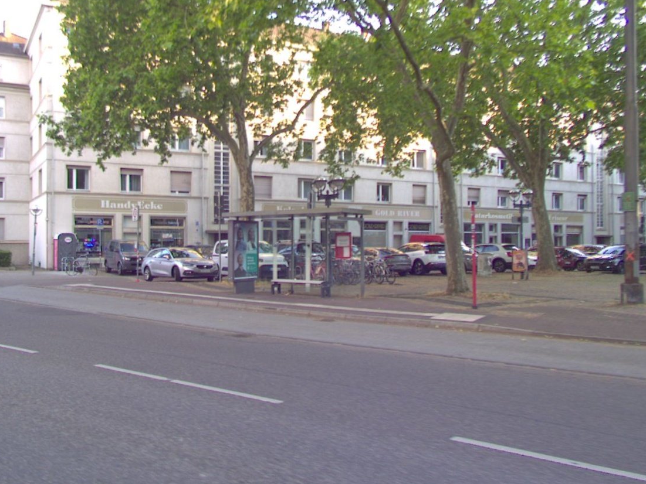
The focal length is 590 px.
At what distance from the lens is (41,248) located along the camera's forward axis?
35777 millimetres

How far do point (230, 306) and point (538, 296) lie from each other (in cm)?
902

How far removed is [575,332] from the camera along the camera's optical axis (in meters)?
11.5

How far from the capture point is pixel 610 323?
12.3 m

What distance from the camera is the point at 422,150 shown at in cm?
5245

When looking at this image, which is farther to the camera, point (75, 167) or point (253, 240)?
point (75, 167)

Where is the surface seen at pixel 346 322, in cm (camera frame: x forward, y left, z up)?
(1354, -49, -177)

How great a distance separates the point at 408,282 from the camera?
2561 centimetres

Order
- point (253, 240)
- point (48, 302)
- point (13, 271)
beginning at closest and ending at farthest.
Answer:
point (48, 302) → point (253, 240) → point (13, 271)

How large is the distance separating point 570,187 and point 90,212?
1888 inches

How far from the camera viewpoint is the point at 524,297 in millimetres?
17846

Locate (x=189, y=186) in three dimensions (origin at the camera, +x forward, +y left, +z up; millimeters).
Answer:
(40166, 9398, 3845)

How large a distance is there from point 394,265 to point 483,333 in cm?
1637

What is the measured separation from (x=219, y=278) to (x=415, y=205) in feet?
106

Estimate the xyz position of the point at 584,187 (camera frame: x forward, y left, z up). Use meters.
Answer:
(64.68, -26.20, 5.43)

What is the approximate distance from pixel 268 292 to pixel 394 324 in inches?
268

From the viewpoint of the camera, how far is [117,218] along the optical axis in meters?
37.1

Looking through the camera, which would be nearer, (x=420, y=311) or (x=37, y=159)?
(x=420, y=311)

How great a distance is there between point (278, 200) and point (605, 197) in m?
39.7

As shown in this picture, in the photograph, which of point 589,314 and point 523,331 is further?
point 589,314

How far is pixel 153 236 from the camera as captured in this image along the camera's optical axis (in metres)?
38.8

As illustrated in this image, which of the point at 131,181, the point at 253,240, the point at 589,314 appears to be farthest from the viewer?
the point at 131,181

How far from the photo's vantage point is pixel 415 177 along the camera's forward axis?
2042 inches
